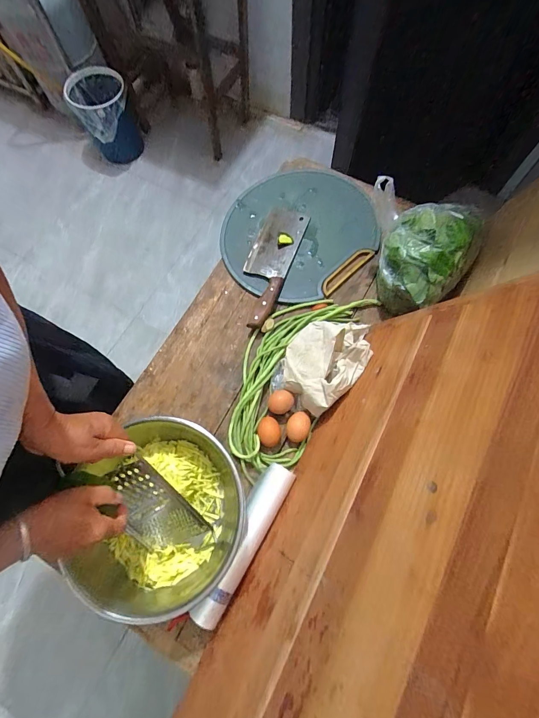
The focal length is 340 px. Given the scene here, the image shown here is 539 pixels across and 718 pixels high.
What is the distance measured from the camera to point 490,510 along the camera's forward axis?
0.915 feet

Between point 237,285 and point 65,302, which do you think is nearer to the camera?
point 237,285

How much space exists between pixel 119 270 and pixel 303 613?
4.676ft

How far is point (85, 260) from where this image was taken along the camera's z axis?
147.3 cm

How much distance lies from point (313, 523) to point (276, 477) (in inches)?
4.34

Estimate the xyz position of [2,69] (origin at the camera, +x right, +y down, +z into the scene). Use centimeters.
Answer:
(-129.4, -140.1, 165.3)

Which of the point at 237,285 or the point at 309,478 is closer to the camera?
the point at 309,478

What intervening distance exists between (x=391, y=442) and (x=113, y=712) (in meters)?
1.257

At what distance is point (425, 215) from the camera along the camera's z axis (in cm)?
59.9

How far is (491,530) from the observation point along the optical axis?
269 millimetres

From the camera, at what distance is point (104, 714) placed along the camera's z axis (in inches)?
39.44

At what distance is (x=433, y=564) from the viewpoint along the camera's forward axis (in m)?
0.294

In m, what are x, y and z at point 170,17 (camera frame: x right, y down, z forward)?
(-0.374, -1.287, 1.285)

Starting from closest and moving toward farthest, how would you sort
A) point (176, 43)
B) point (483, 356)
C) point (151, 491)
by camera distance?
point (483, 356) < point (151, 491) < point (176, 43)

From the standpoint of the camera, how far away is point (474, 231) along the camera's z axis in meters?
0.599

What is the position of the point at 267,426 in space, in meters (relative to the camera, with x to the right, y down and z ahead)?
(-0.003, 0.118, 0.600)

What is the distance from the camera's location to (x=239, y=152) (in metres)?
1.499

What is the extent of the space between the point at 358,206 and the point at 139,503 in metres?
0.726

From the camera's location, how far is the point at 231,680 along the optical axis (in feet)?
1.396

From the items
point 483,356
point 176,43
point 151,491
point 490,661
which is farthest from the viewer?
point 176,43

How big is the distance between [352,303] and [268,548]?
46.9 centimetres

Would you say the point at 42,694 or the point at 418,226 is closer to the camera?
the point at 418,226

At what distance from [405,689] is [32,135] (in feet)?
8.040
